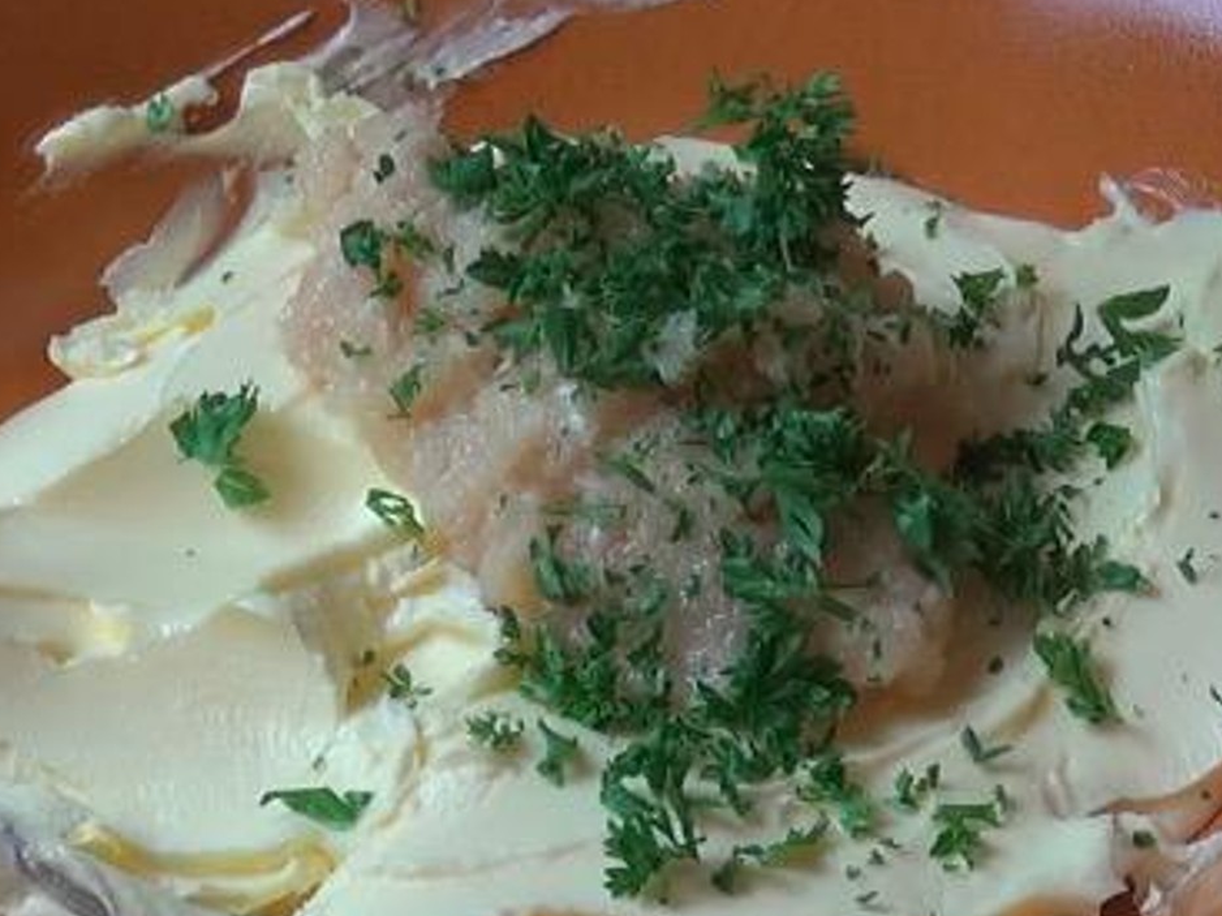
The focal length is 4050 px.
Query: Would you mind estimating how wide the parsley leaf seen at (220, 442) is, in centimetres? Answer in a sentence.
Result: To fit around the parsley leaf seen at (220, 442), the fingers should spread 0.9 cm.
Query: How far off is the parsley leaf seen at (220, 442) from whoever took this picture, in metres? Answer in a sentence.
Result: The parsley leaf seen at (220, 442) lies at roughly 0.440 m from the camera.
